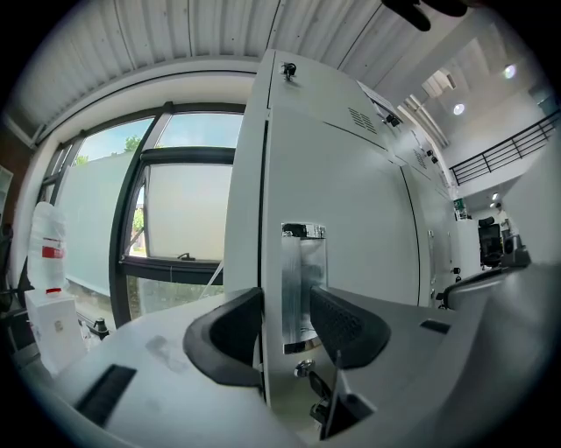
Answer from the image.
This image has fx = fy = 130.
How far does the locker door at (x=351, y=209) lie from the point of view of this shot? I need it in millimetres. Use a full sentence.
The camera is separated from the locker door at (x=351, y=209) by 133 mm.
